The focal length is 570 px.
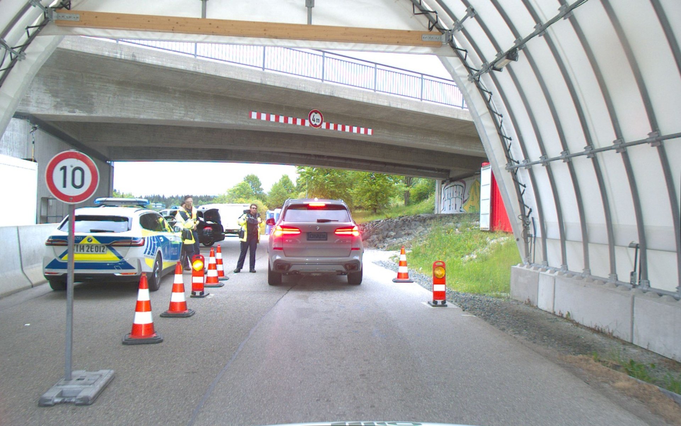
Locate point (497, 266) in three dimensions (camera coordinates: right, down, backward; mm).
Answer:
(3689, 1329, -13987)

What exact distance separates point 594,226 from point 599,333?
5.70ft

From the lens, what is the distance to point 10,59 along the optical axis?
982 centimetres

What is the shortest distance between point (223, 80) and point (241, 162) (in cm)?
1358

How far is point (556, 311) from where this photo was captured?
366 inches

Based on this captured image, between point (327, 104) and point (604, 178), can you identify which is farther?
point (327, 104)

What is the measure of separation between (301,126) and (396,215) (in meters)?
22.0

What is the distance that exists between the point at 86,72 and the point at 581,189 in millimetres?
16326

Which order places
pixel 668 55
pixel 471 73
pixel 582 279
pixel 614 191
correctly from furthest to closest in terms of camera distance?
pixel 471 73
pixel 582 279
pixel 614 191
pixel 668 55

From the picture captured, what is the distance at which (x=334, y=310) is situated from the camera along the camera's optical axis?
29.1 ft

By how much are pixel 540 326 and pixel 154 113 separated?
16322 millimetres

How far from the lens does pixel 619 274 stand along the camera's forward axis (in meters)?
8.47

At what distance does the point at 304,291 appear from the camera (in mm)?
11080

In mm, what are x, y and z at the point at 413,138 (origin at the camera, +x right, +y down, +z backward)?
(3162, -3186, -26991)

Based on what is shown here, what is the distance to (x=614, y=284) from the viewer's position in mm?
7937

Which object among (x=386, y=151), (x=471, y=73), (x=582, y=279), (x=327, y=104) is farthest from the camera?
(x=386, y=151)

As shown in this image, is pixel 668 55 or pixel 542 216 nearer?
pixel 668 55

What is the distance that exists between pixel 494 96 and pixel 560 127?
1.96 meters

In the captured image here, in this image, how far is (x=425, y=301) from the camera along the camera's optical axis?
9.92 meters

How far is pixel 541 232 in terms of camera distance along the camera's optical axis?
418 inches

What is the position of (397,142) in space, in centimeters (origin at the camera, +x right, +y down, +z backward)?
(239, -301, -2686)

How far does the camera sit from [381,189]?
49.1 metres
